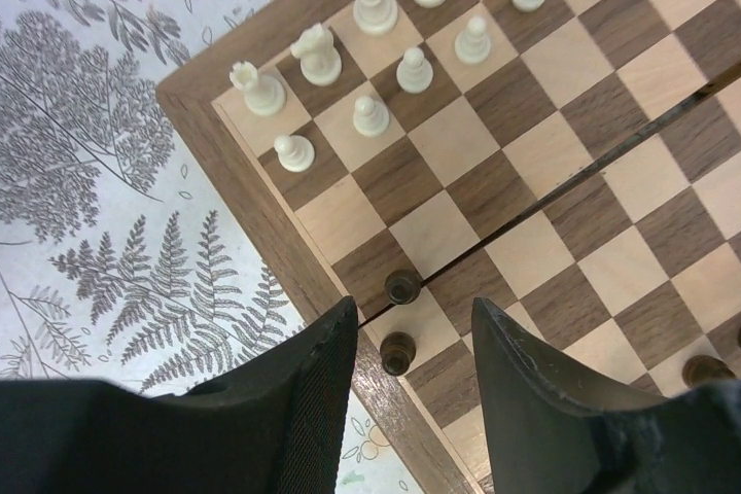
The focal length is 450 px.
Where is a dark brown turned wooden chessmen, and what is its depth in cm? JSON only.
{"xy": [396, 345], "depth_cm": 18.7}
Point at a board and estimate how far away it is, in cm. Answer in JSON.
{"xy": [675, 249], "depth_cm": 19.7}
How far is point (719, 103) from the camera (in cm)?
19.5
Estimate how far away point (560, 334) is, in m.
0.20
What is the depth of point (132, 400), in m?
0.04
